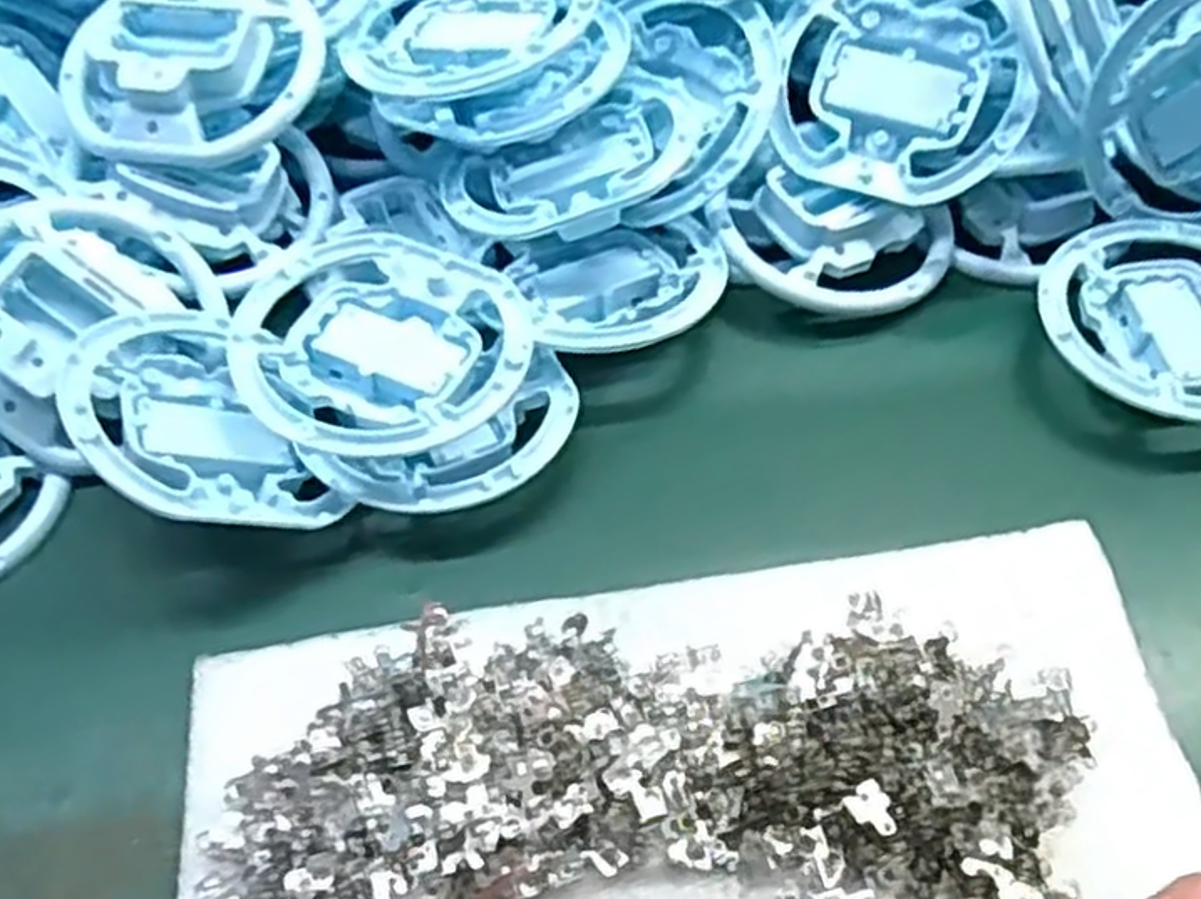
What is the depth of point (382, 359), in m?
0.400
